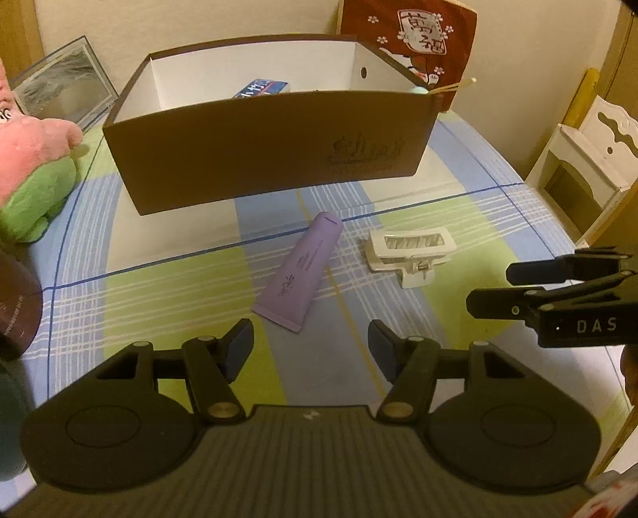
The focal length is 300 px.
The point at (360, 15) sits 36.9 cm from the camera.
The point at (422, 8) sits 33.5 cm from the camera.
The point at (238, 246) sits 28.1 cm from the camera.
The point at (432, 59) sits 40.9 cm from the camera.
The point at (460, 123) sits 47.7 cm from the camera.
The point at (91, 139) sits 38.2 cm from the camera.
